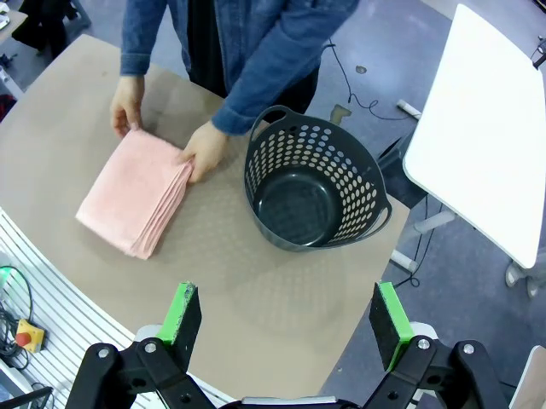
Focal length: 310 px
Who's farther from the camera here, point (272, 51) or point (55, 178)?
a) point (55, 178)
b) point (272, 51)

a

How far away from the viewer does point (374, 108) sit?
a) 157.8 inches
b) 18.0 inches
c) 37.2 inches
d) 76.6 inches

d

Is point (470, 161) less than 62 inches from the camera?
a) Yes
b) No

a

